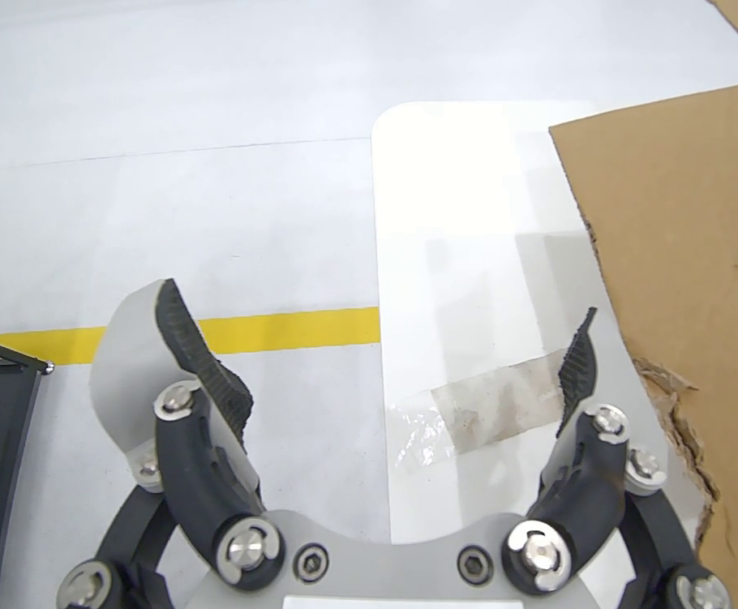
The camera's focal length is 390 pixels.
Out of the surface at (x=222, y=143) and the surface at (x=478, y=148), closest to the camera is the surface at (x=478, y=148).
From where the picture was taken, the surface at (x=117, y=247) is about 111 cm away.
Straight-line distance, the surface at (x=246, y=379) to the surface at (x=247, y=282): 26 cm.
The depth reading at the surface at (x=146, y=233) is 112 cm.
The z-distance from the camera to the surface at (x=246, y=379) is 95 cm.
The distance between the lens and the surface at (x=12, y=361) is 91 cm.
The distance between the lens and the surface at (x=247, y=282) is 105 cm.
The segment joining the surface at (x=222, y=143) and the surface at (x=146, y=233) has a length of 38 cm.
